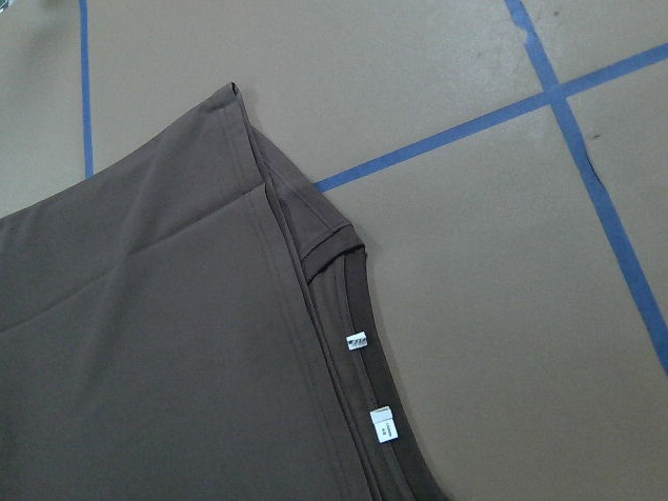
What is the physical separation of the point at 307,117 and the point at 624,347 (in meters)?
0.27

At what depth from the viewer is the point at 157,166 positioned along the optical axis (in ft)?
1.42

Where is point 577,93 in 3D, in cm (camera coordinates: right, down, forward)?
(15.5, -10.0, 30.8)

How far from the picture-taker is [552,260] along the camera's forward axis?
0.29m

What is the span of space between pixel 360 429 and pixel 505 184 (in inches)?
7.12

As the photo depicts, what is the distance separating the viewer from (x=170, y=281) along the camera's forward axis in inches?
15.54

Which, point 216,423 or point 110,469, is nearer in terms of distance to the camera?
point 216,423

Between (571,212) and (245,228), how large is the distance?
0.748 ft

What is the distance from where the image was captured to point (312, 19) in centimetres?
41.1

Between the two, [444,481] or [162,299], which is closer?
[444,481]

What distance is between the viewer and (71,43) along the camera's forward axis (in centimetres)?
53.8

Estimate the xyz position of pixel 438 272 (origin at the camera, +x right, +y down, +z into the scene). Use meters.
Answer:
(0.067, 0.014, 0.314)

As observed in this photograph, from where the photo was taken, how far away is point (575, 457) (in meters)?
0.26

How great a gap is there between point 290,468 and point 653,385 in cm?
21.8

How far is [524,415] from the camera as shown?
0.27 m

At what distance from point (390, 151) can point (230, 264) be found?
0.15 meters

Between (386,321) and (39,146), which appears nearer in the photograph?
(386,321)

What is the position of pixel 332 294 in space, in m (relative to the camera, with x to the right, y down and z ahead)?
(-0.001, 0.030, 0.337)

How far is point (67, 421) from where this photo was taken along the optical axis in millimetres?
398

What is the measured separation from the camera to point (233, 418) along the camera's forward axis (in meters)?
0.34

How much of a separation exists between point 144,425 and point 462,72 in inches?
13.79

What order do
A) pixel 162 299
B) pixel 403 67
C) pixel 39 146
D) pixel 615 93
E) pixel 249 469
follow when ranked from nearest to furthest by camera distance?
pixel 615 93 < pixel 249 469 < pixel 403 67 < pixel 162 299 < pixel 39 146

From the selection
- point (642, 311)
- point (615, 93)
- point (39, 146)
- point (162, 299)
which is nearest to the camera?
point (642, 311)
